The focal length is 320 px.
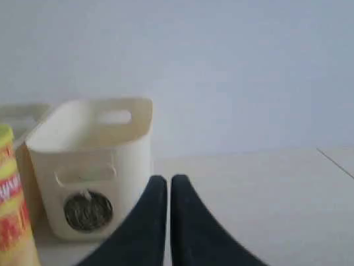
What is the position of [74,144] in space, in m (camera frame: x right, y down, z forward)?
(-0.202, 0.022, 0.639)

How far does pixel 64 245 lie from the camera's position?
19.14 inches

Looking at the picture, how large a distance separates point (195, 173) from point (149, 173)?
0.568 feet

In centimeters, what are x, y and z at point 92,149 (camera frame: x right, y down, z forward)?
(-11.1, 2.1, 42.5)

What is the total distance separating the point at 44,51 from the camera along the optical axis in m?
0.62

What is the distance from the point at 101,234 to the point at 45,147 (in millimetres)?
163

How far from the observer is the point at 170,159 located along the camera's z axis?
2.370ft

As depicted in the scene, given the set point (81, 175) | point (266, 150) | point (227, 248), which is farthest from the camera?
point (266, 150)

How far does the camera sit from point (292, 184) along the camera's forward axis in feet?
1.95

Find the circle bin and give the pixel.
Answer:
[95, 163]

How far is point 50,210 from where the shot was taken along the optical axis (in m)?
0.47

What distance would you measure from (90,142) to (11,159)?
35.8cm

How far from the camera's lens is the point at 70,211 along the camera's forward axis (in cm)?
46.6

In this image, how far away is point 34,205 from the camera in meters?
0.51

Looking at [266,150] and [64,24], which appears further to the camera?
[266,150]

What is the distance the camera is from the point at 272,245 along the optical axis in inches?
17.86

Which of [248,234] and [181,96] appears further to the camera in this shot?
[181,96]
